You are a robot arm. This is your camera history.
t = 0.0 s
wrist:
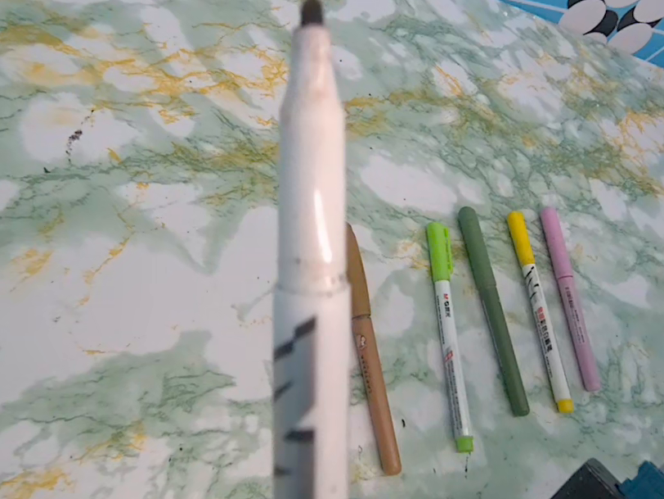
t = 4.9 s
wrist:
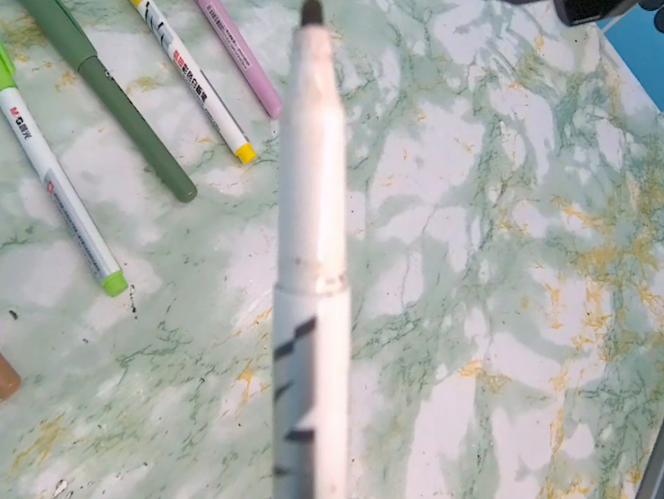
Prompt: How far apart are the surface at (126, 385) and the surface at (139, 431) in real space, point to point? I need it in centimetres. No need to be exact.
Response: 2

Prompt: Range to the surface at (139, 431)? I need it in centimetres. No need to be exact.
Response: 23

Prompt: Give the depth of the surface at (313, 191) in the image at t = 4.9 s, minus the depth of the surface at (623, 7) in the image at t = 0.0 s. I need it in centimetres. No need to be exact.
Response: -60

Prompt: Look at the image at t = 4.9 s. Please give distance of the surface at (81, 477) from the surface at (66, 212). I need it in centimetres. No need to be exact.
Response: 10

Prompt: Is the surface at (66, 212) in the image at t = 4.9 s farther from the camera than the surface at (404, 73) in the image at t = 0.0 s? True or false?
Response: false

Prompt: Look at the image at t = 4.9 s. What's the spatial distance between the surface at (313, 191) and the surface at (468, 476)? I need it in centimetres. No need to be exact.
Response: 28

